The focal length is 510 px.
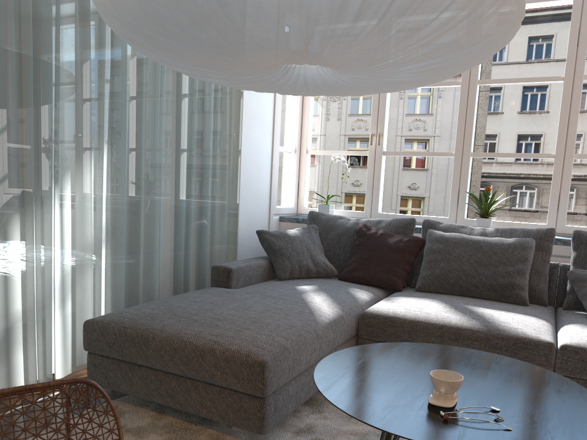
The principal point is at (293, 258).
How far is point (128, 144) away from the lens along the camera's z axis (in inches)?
106

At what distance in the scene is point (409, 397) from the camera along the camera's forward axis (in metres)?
1.43

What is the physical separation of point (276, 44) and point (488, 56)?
78 centimetres

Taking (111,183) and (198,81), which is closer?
(111,183)

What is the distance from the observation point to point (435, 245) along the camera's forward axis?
325 cm

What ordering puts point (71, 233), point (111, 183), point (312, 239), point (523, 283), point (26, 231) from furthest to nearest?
point (312, 239) → point (523, 283) → point (111, 183) → point (71, 233) → point (26, 231)

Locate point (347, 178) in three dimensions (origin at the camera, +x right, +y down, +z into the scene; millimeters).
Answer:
(6746, -10029, 63803)

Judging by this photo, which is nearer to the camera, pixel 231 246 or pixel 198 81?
pixel 198 81

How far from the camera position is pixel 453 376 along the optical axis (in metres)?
1.45

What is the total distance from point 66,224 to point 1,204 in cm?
33

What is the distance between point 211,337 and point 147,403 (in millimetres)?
588

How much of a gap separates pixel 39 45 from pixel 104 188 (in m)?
0.70

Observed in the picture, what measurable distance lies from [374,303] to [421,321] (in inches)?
18.7

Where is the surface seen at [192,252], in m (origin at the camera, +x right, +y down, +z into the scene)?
(-0.65, -0.03, 3.27)

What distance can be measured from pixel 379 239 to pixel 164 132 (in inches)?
60.6

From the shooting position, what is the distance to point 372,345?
190 centimetres

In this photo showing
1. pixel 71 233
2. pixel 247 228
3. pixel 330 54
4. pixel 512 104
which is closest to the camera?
pixel 330 54

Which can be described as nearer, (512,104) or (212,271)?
(212,271)

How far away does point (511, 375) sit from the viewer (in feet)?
5.41

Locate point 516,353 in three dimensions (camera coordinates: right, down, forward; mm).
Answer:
(1052, 451, 2388)

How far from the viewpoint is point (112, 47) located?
252 cm

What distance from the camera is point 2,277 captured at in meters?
2.14

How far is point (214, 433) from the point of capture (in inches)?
83.4
